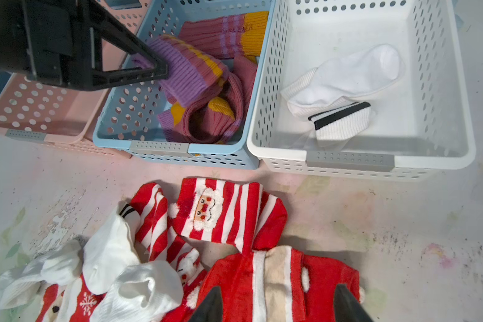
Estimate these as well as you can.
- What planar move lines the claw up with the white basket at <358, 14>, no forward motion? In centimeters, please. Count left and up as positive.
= -14.2, +15.7
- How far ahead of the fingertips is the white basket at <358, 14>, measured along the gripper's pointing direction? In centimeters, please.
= 36.6
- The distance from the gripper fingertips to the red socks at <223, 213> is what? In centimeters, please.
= 19.6
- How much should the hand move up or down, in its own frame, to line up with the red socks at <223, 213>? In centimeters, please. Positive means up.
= -8.1
